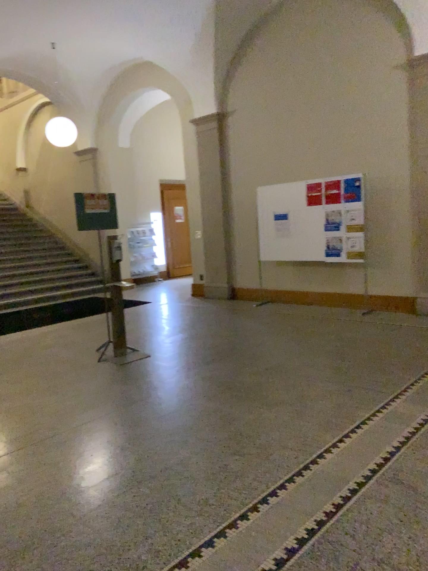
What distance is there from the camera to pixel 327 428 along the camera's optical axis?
10.2 ft

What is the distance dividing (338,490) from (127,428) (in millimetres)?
1538

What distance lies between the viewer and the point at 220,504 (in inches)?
92.8

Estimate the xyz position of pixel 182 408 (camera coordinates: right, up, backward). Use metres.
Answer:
(-0.23, -0.98, -3.63)

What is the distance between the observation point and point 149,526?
2217 mm

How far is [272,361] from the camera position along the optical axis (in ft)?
15.3

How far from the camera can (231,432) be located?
3.15 m

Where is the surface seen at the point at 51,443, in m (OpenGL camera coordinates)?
(-1.07, -1.09, -3.16)

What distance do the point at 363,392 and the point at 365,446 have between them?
3.01ft

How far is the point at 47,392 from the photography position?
4176 millimetres

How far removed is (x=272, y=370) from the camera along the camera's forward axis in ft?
14.4

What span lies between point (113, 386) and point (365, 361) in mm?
2308

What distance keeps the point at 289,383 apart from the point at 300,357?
76 cm

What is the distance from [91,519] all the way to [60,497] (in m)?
0.31

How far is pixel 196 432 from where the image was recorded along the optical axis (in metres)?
3.19

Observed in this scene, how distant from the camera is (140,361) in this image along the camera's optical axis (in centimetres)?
492

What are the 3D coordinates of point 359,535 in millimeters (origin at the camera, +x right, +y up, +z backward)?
(636, -1116, -2074)
